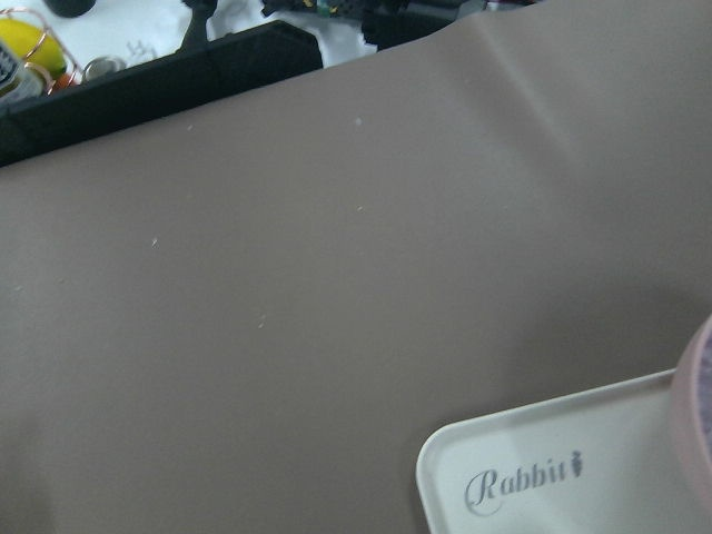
<question>i need the depth for the surface at (572, 367)
(Unit: millimetres)</question>
<answer>Around 388 millimetres.</answer>
<question>how about the surface at (443, 27), is it farther than 200 millimetres from the camera</question>
<answer>Yes</answer>
<question>Say the depth of the surface at (108, 169). (Unit: millimetres)</question>
<answer>Close to 478 millimetres.</answer>
<question>What is the depth value of the surface at (381, 305), in millimetres?</question>
<answer>It's about 414 millimetres away.</answer>
<question>Tell me the distance from the camera to the surface at (201, 504). (Unit: millimetres)</question>
<answer>Maybe 363 millimetres.</answer>
<question>Give me the depth of the surface at (501, 75). (Unit: millimetres)</question>
<answer>About 499 millimetres from the camera.</answer>
